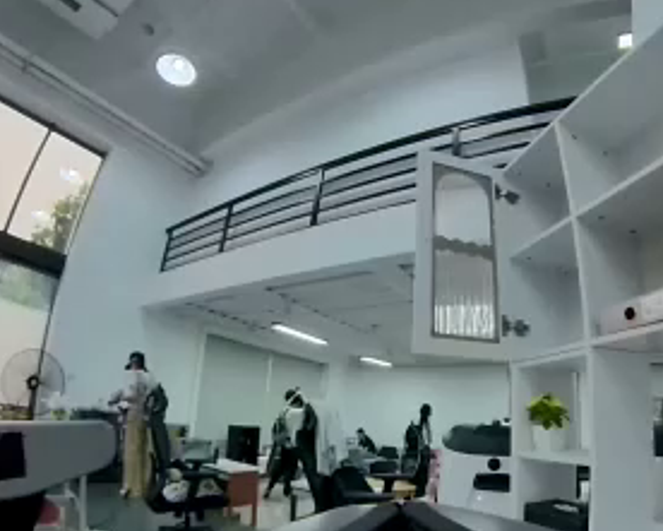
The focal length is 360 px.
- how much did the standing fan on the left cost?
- i can't tell what the fan cost from a photo.
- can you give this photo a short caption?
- a tilted view of a bright office with a railed upper level, white shelves and a few people at work.
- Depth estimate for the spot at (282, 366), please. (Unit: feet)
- around 23.0 ft
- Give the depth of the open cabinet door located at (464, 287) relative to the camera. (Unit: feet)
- around 3.2 ft
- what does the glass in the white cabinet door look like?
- the lower part of the glass shows vertical streaks, like ribbed glass.
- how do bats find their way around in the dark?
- most bats use echolocation, making high-pitched calls and listening for the echoes.
